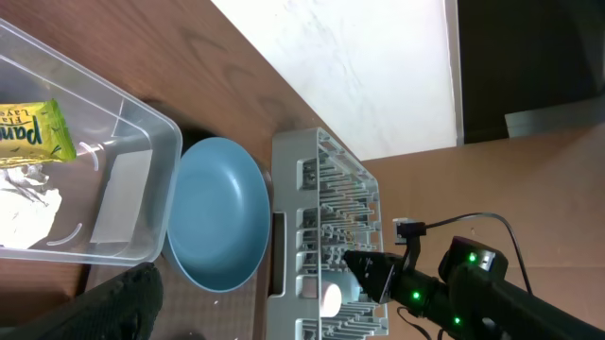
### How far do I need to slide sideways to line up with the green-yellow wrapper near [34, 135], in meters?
Left: 0.203 m.

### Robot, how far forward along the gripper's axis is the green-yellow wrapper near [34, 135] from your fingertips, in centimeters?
14.5 cm.

